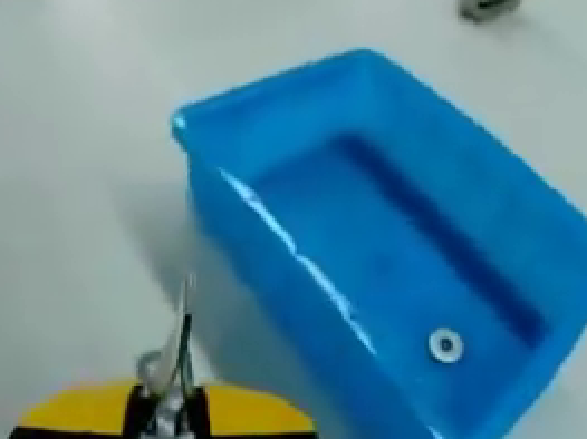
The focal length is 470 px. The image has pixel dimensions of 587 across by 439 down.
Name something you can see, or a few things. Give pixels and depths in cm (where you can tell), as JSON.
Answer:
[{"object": "container", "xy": [402, 255], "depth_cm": 21.9}, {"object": "washer", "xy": [447, 348], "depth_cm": 19.0}, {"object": "tweezers", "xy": [179, 330]}]

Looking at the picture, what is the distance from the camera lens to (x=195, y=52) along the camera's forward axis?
1.036 ft

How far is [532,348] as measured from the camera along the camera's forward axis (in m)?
0.191

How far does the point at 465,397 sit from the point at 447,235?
8.1 centimetres

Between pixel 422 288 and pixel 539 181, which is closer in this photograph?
pixel 539 181

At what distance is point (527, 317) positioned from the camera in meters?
0.200

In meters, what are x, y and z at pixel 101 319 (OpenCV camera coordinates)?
(-0.075, 0.042, 0.177)

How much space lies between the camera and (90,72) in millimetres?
286

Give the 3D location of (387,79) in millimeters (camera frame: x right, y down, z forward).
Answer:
(50, -69, 231)

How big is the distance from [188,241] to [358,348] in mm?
102

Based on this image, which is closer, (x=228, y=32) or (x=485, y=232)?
(x=485, y=232)

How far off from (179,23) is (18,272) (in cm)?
24.5

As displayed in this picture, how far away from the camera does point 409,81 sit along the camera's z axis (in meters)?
0.222

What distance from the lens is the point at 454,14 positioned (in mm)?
424

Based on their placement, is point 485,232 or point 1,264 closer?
point 1,264

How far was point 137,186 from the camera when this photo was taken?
0.226 m

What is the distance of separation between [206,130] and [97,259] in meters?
0.075

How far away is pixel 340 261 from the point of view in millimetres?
212
